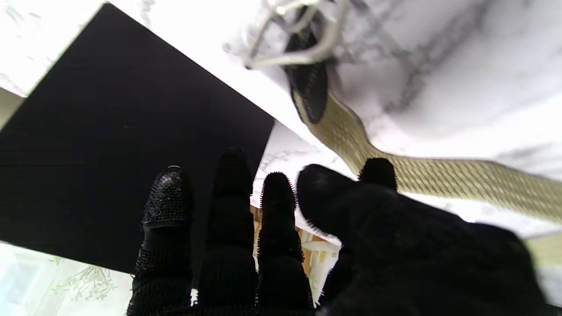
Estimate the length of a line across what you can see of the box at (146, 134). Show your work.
Physical span ≈ 14.2 cm
Opposite edges: (61, 256), (196, 63)
Apparent span = √((196 - 61)² + (256 - 63)²) = 236 px
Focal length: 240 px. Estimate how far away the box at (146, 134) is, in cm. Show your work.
Depth = focal length · physical span / apparent span = 240 · 14.2 / 236 = 14.4 cm
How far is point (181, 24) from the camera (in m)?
0.149
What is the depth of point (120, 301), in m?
0.506
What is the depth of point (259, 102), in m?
0.201
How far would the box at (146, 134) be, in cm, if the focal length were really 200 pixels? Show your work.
Depth = focal length · physical span / apparent span = 200 · 14.2 / 236 = 12.0 cm
